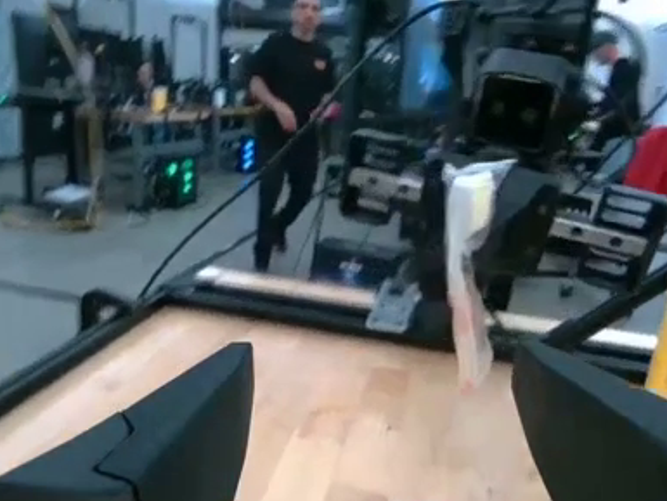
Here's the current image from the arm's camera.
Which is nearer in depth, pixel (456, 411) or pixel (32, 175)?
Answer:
pixel (456, 411)
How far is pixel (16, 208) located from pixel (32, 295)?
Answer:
1.75 metres
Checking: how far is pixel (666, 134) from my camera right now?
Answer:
2.95 metres
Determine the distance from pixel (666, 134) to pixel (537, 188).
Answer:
3.17 metres
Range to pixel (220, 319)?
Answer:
0.74 metres
